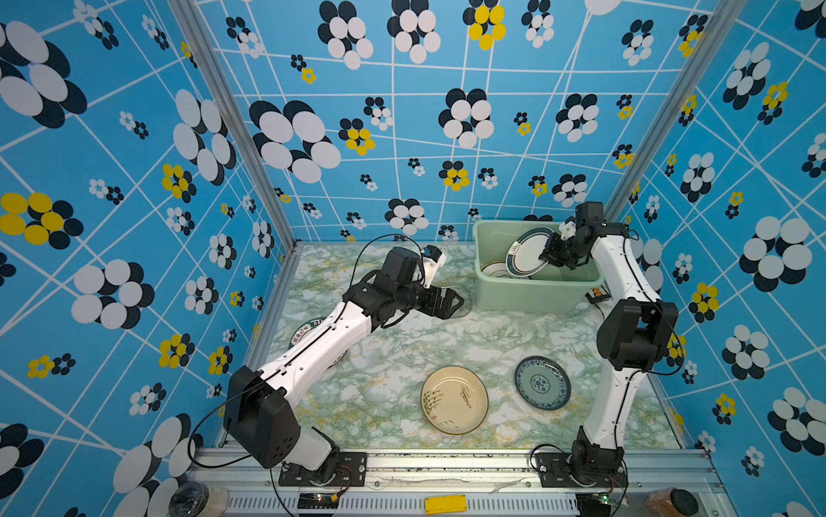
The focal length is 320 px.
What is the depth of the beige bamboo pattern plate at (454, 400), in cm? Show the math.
Edge pixels: (438, 431), (470, 368)
Physical size ≈ 17.8 cm
Size in pixels = √((470 − 438)² + (431 − 368)²) = 71 px
Distance from the camera = focal length × physical size ÷ size in pixels = 320 × 17.8 ÷ 71 = 80.2 cm
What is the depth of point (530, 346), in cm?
95.8
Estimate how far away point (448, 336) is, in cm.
97.7
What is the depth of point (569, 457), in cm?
76.1
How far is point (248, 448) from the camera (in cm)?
44.0
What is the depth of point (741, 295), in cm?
69.5
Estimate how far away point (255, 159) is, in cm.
96.9
